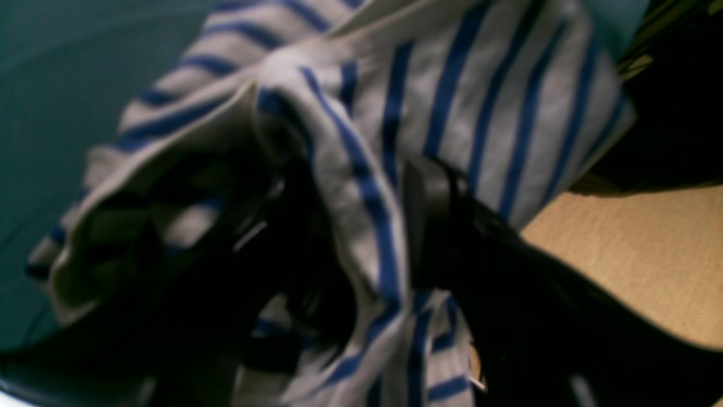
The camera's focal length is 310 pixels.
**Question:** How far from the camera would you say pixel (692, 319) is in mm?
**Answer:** Roughly 1091 mm

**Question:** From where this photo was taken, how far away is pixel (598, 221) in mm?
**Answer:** Roughly 1104 mm

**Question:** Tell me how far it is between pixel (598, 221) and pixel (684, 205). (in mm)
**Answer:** Roughly 388 mm

